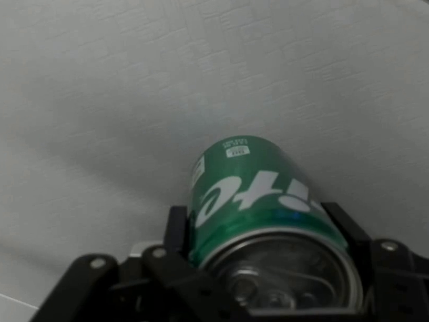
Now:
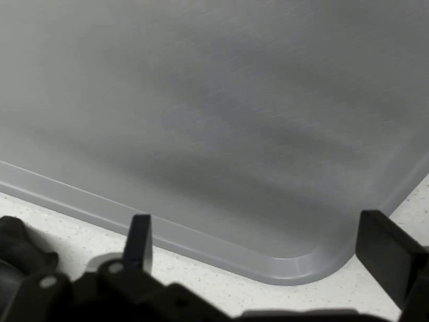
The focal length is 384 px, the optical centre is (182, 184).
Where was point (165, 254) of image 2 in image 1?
out of view
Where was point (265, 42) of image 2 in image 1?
[338, 176]
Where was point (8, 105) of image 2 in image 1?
[14, 224]
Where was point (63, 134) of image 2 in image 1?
hidden
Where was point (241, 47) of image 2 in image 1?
[312, 179]
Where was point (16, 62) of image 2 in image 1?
[36, 176]
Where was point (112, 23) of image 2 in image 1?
[167, 143]
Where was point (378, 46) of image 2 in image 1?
out of view
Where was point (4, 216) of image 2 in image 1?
out of view
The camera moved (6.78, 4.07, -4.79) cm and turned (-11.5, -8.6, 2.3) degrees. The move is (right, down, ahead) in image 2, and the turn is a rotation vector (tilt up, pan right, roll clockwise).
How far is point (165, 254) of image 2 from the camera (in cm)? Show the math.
Same point in image 1: out of view, so can't triangulate
Estimated depth: about 37.3 cm
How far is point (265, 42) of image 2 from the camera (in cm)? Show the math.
Same point in image 1: (338, 176)
Lens distortion: small
Without the rotation = (338, 176) rotated by (11.5, 8.6, -2.3) degrees = (414, 85)
Shift in x = 414 - 265 = 149 px
Pixels from centre = 414 - 182 = 232 px
Depth = (focal length * move right - pixels from centre * move ahead) / shift = (384 * 6.78 - 232 * (-4.79)) / 149 = (2603.52 - (-1111.28)) / 149 = 3714.8 / 149 = 24.9 cm
